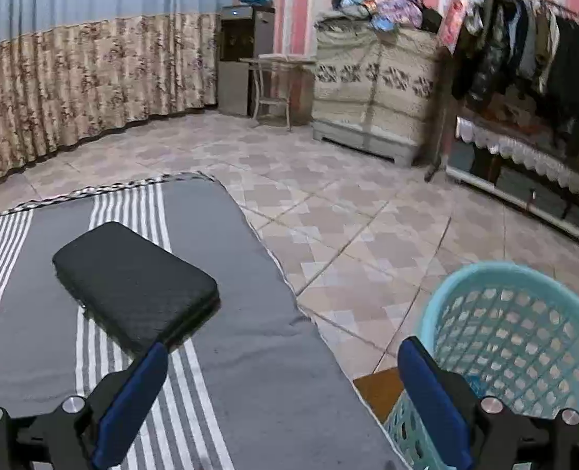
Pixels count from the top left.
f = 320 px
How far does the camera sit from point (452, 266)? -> 42.9 in
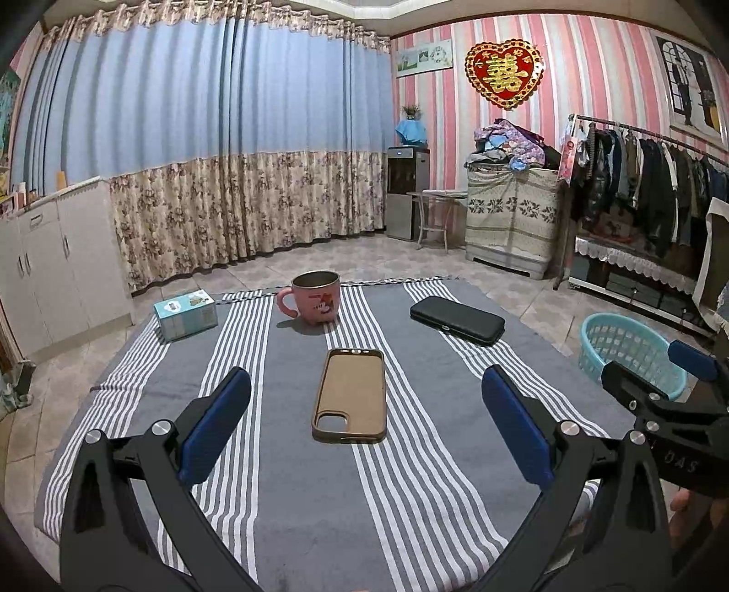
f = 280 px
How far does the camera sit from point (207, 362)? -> 14.1 in
